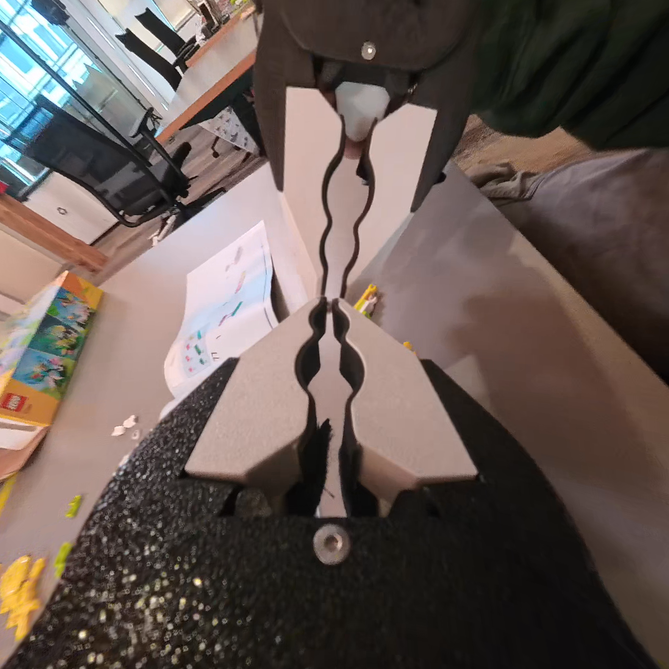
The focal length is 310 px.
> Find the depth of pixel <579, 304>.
Close to 15.8 cm.
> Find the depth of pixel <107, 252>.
Close to 333.3 cm.
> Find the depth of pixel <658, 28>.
Close to 17.6 cm.
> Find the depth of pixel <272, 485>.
Close to 6.9 cm.
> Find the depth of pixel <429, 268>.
Close to 21.4 cm.
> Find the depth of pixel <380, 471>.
Close to 6.9 cm.
